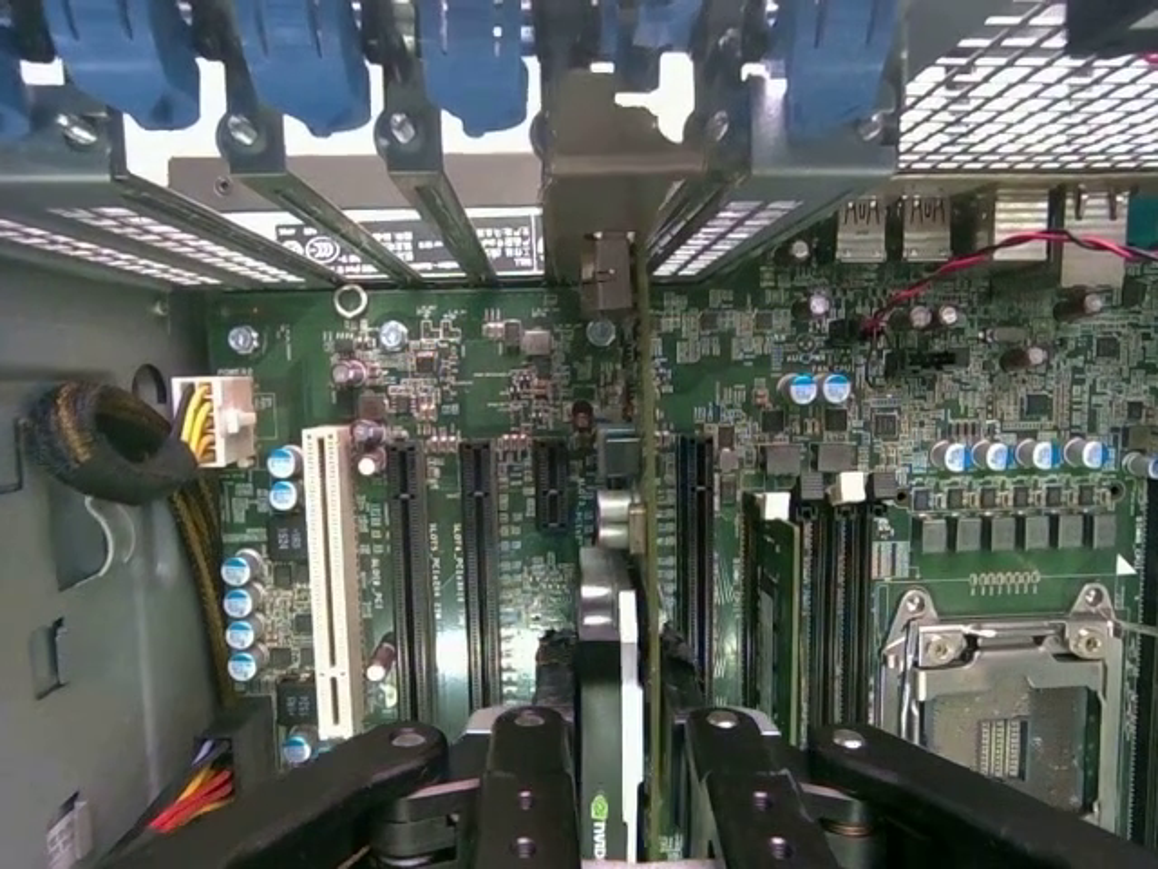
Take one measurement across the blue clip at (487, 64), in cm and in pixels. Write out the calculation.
True size ≈ 1.1 cm
Edge pixels: (426, 70), (523, 62)
Size in pixels = √((523 - 426)² + (70 - 62)²) = 97 px
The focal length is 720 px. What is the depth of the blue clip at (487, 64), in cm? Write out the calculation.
Depth = focal length × true size / size in pixels = 720 × 1.1 / 97 = 8.2 cm
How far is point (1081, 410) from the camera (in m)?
0.210
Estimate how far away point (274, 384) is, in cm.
20.0
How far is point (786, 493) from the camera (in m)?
0.189
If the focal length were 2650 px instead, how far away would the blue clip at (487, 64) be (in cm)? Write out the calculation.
Depth = focal length × true size / size in pixels = 2650 × 1.1 / 97 = 30.1 cm
